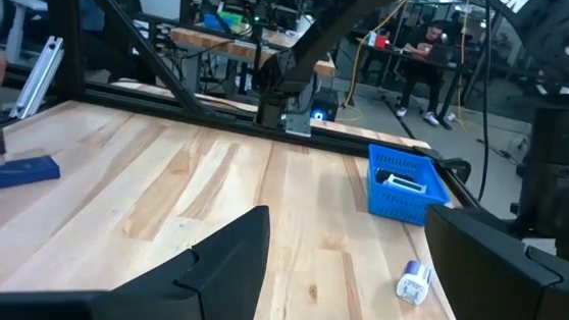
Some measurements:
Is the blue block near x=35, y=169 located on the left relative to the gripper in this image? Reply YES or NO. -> YES
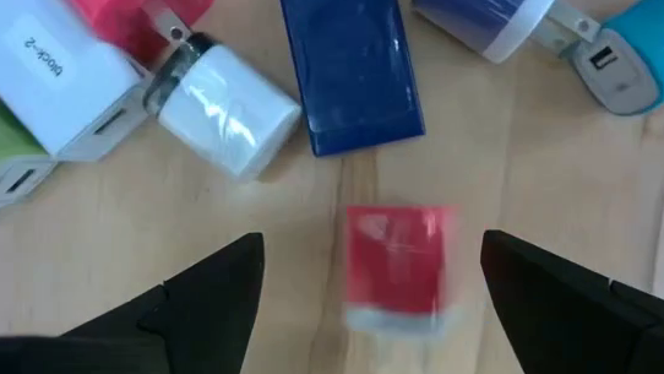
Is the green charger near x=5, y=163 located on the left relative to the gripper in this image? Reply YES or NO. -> YES
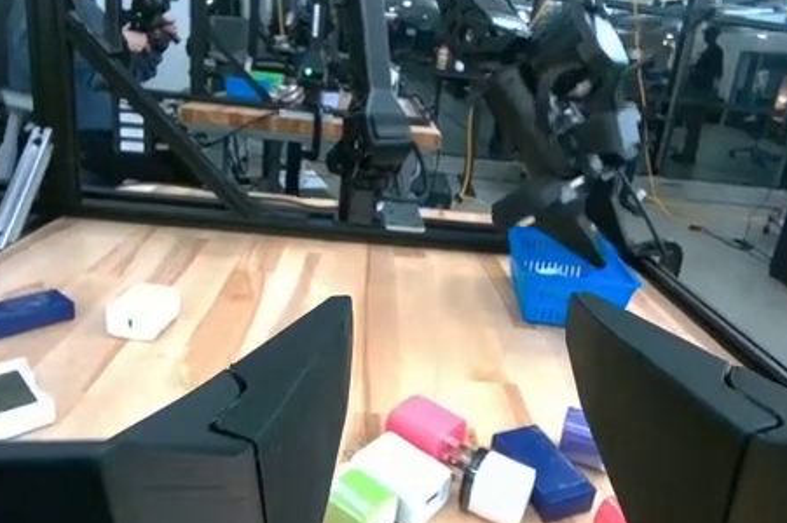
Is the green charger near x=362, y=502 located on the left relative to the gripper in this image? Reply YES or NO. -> YES
